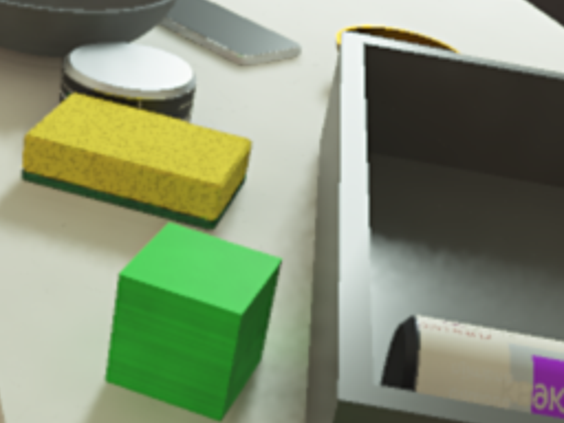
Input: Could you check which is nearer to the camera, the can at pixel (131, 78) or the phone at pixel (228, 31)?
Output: The can
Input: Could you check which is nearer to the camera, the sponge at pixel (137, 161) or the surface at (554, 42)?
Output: The sponge at pixel (137, 161)
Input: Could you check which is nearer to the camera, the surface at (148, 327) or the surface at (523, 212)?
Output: The surface at (148, 327)
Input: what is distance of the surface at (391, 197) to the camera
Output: 72.6 centimetres
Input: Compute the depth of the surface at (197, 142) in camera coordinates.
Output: 68.6 centimetres
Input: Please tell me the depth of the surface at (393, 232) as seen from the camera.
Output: 68.4 centimetres
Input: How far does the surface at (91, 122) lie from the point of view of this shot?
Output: 68.4 centimetres
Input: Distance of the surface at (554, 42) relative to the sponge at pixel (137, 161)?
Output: 55.8 centimetres
